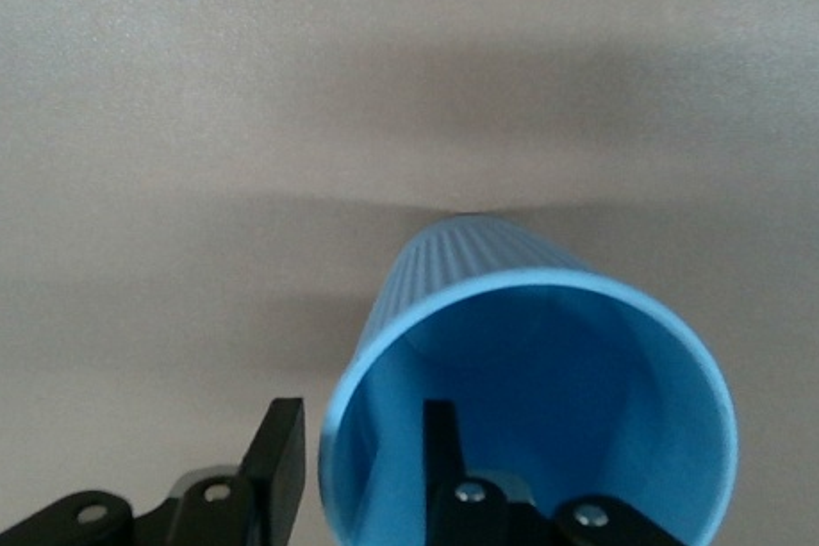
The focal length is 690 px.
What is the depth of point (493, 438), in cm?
19.1
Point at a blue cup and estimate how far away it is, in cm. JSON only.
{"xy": [586, 393], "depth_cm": 18.8}
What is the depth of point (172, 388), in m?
0.239
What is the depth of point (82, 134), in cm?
22.1
